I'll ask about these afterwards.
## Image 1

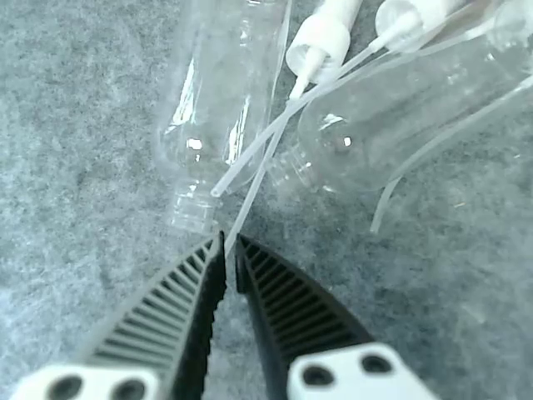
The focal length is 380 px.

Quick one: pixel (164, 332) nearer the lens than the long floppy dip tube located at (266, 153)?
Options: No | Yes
Yes
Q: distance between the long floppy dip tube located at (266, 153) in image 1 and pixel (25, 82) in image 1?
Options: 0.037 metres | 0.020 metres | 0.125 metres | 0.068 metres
0.125 metres
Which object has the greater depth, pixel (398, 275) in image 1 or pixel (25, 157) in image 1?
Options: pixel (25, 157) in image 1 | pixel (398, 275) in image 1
pixel (25, 157) in image 1
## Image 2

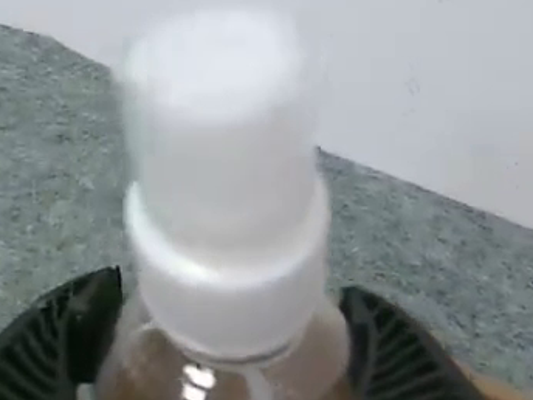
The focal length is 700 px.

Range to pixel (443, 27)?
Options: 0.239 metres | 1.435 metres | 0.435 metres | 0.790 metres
0.239 metres
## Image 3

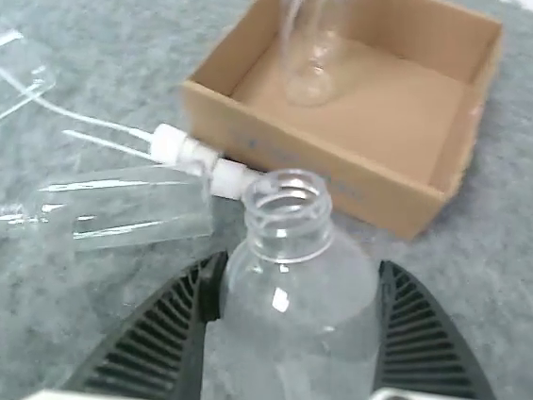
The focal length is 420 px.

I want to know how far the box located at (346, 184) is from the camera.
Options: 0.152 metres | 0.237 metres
0.237 metres
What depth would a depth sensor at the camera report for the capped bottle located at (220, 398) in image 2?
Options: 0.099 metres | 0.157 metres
0.099 metres
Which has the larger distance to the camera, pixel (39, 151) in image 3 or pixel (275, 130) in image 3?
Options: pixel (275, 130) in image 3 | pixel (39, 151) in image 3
pixel (39, 151) in image 3
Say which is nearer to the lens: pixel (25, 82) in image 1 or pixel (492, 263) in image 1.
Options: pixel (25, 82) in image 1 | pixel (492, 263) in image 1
pixel (492, 263) in image 1
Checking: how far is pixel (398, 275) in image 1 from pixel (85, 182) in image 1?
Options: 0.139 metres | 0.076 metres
0.139 metres
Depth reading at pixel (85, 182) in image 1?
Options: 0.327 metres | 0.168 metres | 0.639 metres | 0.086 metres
0.168 metres
